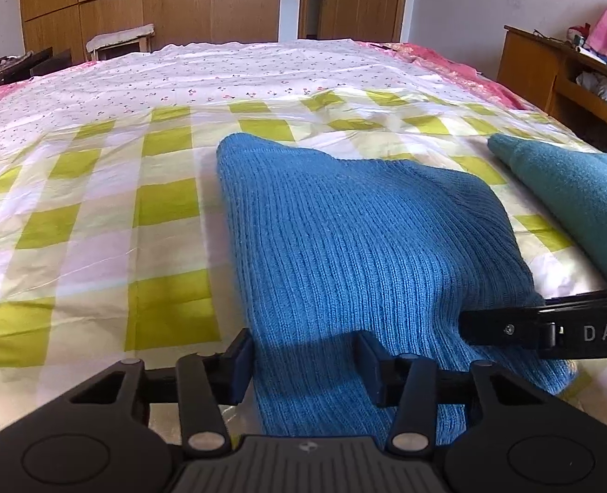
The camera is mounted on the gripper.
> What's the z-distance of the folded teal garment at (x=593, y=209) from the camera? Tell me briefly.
The folded teal garment at (x=593, y=209) is at a depth of 24.1cm.
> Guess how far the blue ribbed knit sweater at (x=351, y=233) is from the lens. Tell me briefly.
The blue ribbed knit sweater at (x=351, y=233) appears at a camera distance of 17.9cm.
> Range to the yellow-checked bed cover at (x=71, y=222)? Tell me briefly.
The yellow-checked bed cover at (x=71, y=222) sits 24.8cm from the camera.
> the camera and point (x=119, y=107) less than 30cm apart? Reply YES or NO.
NO.
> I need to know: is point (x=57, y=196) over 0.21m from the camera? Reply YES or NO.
YES.
